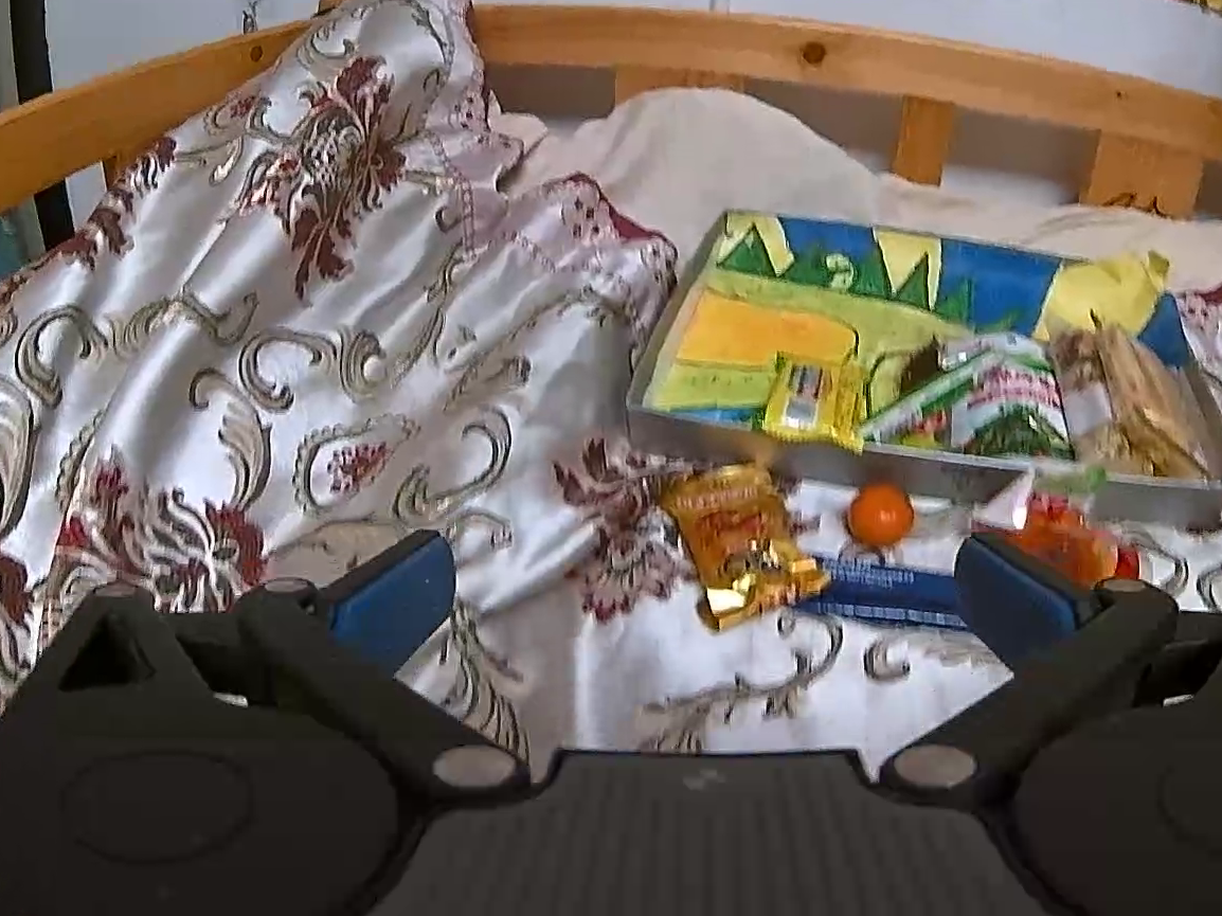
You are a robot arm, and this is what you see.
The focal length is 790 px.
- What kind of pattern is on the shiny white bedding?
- It has dark red flowers and curling scrolls.
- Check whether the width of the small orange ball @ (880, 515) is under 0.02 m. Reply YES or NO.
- NO
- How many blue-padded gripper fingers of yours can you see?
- Two fingers.
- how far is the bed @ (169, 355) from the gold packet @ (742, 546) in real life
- 0.282 m
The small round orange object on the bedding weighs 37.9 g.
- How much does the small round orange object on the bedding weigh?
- It weighs 37.9 g.
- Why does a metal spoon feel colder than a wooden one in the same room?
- Metal conducts heat away from your hand faster than wood does.
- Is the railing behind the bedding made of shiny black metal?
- No, it's light brown wood.
